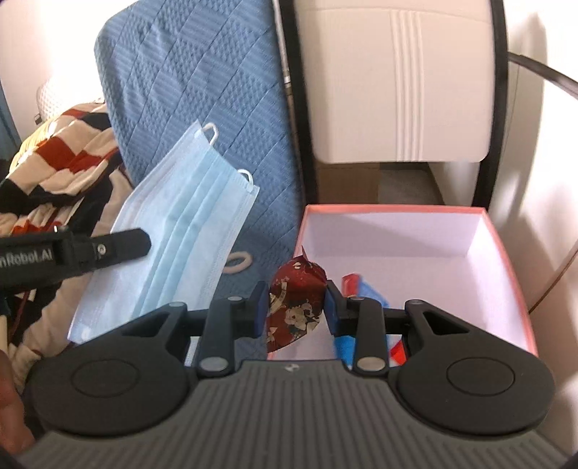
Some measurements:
Could you estimate how far the spot at pixel (121,273) is from the camera?
A) 309 millimetres
B) 677 millimetres
C) 141 millimetres
D) 64 millimetres
C)
Distance between the spot at pixel (225,201) and the spot at pixel (454,26) please
A) 567 millimetres
B) 392 millimetres
B)
Distance of the spot at pixel (425,180) relative to the spot at pixel (349,245)?
A) 959 millimetres
B) 477 millimetres
A)
